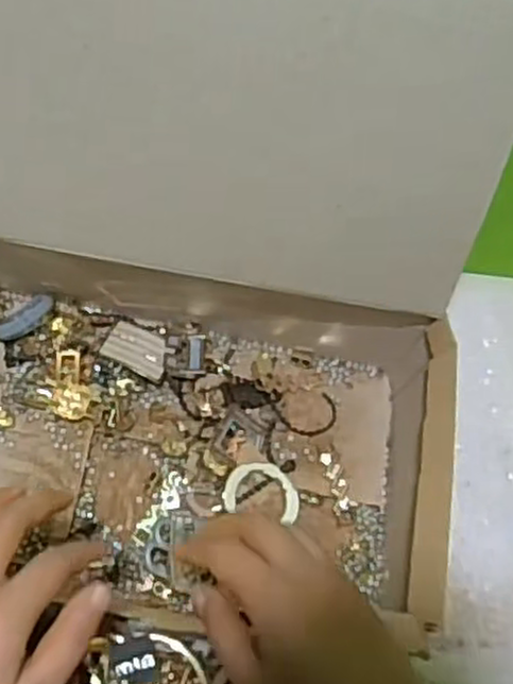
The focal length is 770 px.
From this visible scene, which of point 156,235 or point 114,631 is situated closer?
point 114,631

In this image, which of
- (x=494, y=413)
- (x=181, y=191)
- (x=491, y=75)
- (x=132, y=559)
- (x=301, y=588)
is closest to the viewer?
(x=301, y=588)

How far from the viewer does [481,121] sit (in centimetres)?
41.3

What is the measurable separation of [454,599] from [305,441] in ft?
0.456

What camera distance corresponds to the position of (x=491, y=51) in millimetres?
393

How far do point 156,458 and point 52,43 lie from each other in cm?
27.7

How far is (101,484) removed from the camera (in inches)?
20.63

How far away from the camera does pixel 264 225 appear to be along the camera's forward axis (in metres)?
0.465

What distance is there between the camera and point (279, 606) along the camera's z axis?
1.080ft

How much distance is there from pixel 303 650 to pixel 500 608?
25.6cm

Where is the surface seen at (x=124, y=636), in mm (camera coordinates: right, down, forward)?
(-71, 157, 415)

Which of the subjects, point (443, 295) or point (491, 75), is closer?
point (491, 75)

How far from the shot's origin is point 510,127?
0.413 metres

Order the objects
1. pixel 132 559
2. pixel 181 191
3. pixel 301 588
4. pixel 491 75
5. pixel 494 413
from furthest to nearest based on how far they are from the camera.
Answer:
pixel 494 413, pixel 132 559, pixel 181 191, pixel 491 75, pixel 301 588

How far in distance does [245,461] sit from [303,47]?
26.7 centimetres

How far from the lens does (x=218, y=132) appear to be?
42.8cm

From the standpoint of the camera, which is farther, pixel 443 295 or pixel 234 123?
pixel 443 295

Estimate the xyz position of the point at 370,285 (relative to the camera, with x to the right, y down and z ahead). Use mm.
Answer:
(69, -35, 482)

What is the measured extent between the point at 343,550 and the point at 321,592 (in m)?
0.195

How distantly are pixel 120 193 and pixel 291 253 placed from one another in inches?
4.32

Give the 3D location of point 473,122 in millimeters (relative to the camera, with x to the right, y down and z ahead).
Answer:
(113, -116, 414)

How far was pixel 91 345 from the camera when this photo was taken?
54.8 centimetres

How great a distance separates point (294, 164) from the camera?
442mm
